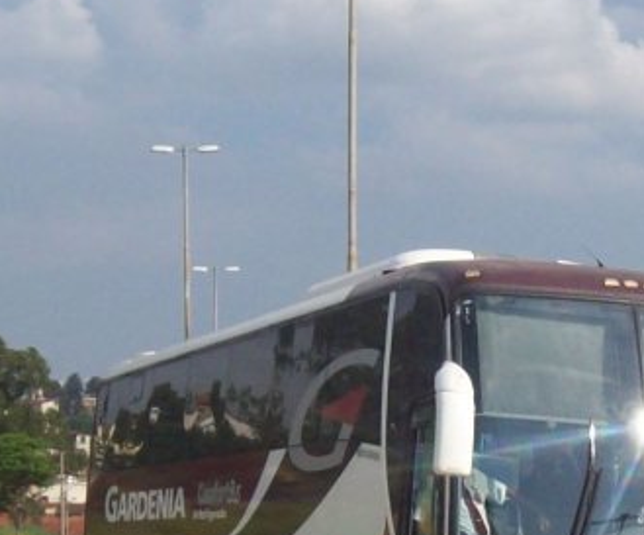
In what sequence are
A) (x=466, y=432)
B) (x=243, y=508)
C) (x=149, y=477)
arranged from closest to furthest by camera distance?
1. (x=466, y=432)
2. (x=243, y=508)
3. (x=149, y=477)

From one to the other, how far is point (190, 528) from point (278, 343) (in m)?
3.10

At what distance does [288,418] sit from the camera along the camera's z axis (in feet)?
58.2

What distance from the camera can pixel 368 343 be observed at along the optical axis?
51.8ft

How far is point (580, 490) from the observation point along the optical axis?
13.6 metres

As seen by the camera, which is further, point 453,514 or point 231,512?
point 231,512

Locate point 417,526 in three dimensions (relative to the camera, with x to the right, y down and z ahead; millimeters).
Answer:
(666, 1801, 14260)

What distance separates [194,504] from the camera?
67.4 ft

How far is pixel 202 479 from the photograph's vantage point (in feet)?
66.9

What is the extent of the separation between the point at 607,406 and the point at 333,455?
302 cm

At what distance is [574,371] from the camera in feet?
46.2

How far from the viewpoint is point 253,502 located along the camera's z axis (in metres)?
18.5

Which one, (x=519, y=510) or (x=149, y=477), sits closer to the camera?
(x=519, y=510)

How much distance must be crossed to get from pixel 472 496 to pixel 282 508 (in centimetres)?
423

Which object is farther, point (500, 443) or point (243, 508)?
point (243, 508)

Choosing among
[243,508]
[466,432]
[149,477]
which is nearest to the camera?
[466,432]

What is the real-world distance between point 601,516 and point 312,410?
396cm

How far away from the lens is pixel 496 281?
1434 cm

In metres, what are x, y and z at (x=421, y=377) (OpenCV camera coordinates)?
(0.70, 0.77, 14.49)

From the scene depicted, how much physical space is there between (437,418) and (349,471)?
2.95 m

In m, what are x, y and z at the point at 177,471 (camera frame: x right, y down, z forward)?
(-1.52, 2.13, 21.56)

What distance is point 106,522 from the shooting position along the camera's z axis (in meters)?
24.8

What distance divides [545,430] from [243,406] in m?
5.88
